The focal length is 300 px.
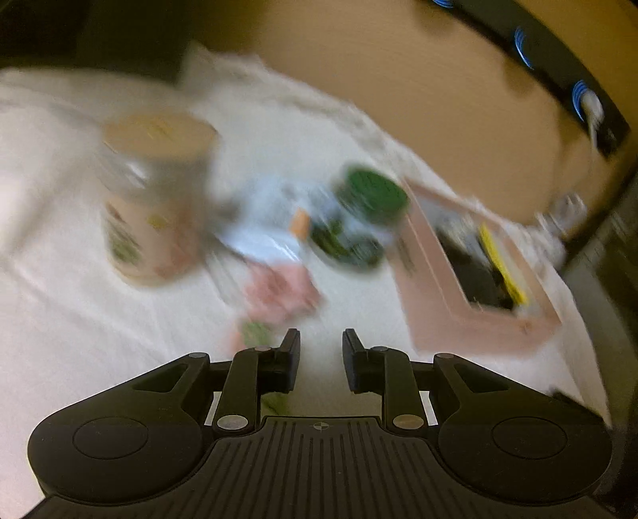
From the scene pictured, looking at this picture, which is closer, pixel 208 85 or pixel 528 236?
pixel 208 85

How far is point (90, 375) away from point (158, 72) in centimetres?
30.5

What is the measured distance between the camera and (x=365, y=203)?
0.785 feet

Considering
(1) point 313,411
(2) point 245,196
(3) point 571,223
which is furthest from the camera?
(3) point 571,223

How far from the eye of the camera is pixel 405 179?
34.3 cm

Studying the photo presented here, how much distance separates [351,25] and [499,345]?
0.432 metres

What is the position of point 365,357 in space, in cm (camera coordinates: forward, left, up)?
(10.4, -1.6, -3.4)

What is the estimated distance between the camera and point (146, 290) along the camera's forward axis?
185 millimetres

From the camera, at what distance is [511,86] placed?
31.3 cm

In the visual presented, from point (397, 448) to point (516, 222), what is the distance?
52.5 cm

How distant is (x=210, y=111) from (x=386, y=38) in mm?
252

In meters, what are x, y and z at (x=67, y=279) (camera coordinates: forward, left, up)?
(0.157, 0.183, -0.011)

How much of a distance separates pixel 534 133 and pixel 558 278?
240 mm

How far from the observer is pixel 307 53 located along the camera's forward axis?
33.4 centimetres

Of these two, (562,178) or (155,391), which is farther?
(562,178)

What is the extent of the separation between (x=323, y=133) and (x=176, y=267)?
9.84 inches

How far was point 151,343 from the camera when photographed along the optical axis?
162 mm

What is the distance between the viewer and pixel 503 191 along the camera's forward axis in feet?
1.366

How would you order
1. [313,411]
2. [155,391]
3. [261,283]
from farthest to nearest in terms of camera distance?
[261,283]
[313,411]
[155,391]

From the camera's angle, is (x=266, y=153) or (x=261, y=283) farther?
(x=266, y=153)

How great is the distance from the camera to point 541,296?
1.002ft

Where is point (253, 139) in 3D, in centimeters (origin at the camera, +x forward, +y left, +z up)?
(32.8, 8.1, 14.8)

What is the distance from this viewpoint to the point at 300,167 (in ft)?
1.112
